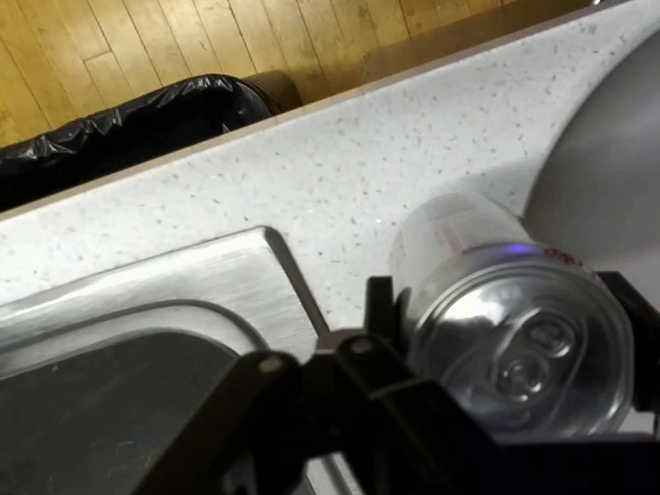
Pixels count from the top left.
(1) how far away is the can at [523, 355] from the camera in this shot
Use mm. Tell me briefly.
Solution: Along the camera's viewing axis, the can at [523, 355] is 139 mm out.
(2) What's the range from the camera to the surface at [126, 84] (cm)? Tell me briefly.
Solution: The camera is separated from the surface at [126, 84] by 114.5 cm.
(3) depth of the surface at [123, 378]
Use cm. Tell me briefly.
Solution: The range from the camera to the surface at [123, 378] is 33.7 cm.
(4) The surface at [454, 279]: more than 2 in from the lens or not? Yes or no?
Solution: yes
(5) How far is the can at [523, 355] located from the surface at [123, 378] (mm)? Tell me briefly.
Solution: The surface at [123, 378] lies at a distance from the can at [523, 355] of about 260 mm.
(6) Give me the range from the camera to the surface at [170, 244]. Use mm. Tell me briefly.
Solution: The surface at [170, 244] sits 299 mm from the camera.
